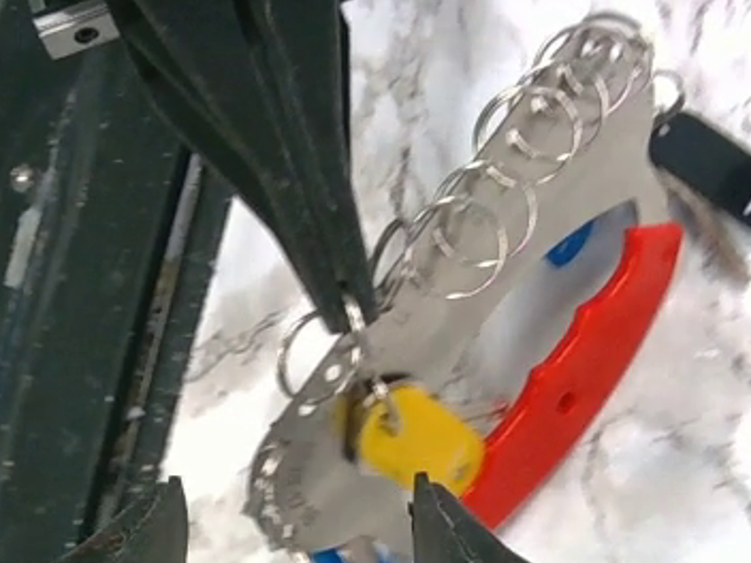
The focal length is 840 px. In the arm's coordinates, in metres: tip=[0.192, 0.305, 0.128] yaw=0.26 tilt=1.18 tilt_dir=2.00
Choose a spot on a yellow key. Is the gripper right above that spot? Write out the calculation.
Yellow key: at (414, 438)
Spot straight below the gripper: (460, 557)
Offset right in the picture ~ 0.006 m, ignoring height (the point only appears left of the landing spot because of the viewpoint)
Offset up in the picture ~ 0.022 m
Picture right, in the arm's axes = (cos(yaw), sin(yaw)) = (cos(0.26), sin(0.26)) = (0.966, 0.257)
Picture up, in the arm's axes = (-sin(yaw), cos(yaw)) = (-0.257, 0.966)
Move = offset right * picture right + offset up * picture up = 0.006 * (0.966, 0.257) + 0.022 * (-0.257, 0.966) = (0.000, 0.023) m
New position = tip + move = (0.192, 0.305) + (0.000, 0.023) = (0.192, 0.328) m
Length of the move = sqrt(0.000**2 + 0.023**2) = 0.023 m
Lined up (within 0.02 m)? 0.023 >= 0.02, so no
